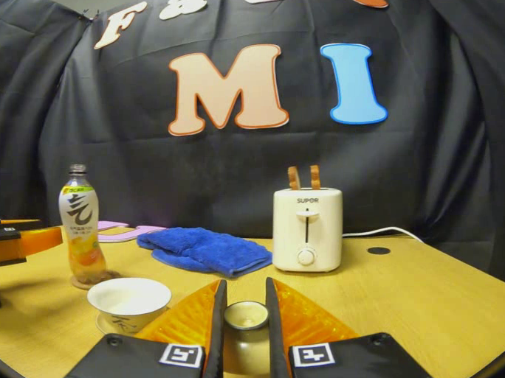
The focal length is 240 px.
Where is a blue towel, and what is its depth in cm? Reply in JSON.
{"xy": [191, 248], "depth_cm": 50.7}
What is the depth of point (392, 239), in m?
0.566
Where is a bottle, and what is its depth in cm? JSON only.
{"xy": [76, 198], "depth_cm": 27.6}
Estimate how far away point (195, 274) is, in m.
0.413
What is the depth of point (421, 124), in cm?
52.1
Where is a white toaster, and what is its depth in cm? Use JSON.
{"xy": [306, 208], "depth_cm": 40.0}
